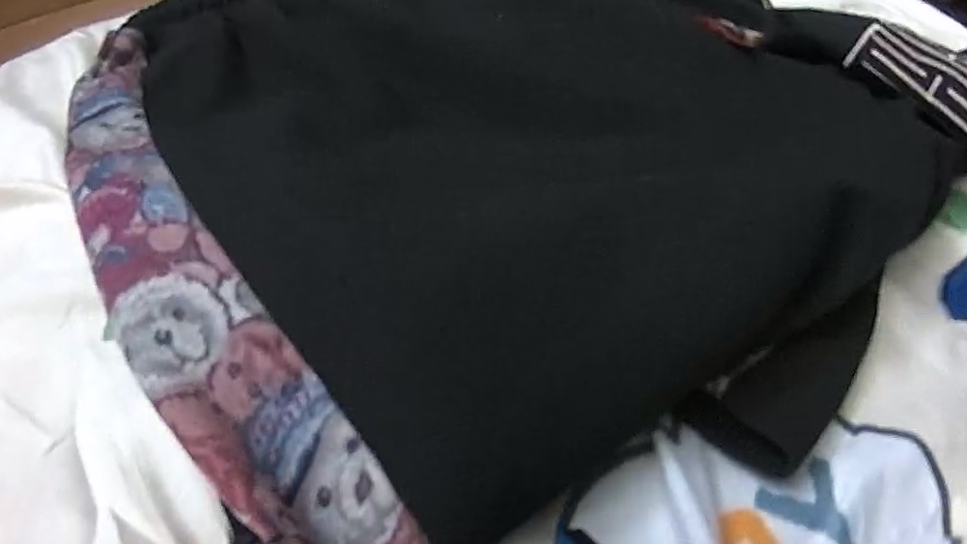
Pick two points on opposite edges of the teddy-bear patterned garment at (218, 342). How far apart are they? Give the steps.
Real span ≈ 3.6 cm
Opposite edges: (141, 386), (268, 314)
Span in pixels = √((268 - 141)² + (386 - 314)²) = 146 px
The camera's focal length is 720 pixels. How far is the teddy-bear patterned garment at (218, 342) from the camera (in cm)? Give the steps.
Distance = focal length · real span / span in pixels = 720 · 3.6 / 146 = 17.8 cm
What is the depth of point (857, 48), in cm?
26.9
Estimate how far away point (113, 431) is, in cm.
19.4
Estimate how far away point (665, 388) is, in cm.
18.0
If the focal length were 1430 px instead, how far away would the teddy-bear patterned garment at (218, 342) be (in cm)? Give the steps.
Distance = focal length · real span / span in pixels = 1430 · 3.6 / 146 = 35.3 cm
